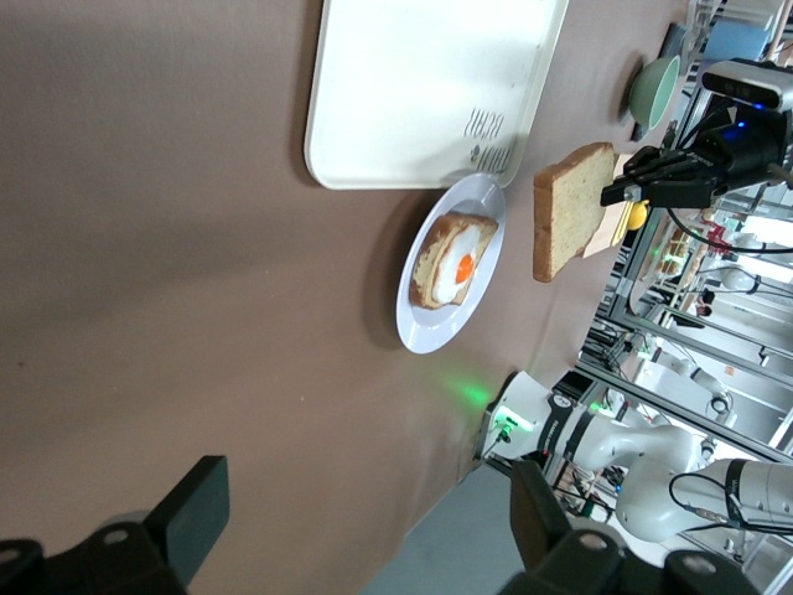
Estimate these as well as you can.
Q1. What is the fingertip distance to the fried egg seen at (459, 265) (cm)? No need to be exact. Write numbers in words.
A1. thirty-seven centimetres

Q2. how far to strafe and how far to raise or lower to aim at the toast slice seen at (568, 211)
(Unit: cm) No need to be exact. Write numbers in words.
A2. twenty centimetres to the right, thirteen centimetres up

Q3. How much space is there between your fingertips and the plate seen at (425, 329) (cm)? No need to be exact. Write numbers in words.
A3. forty-one centimetres

Q4. If the hand keeps moving straight where it points, how far until the fingertips are level with the toast slice seen at (568, 211) (cm)? No need to be exact. Write numbers in words.
A4. thirty-eight centimetres

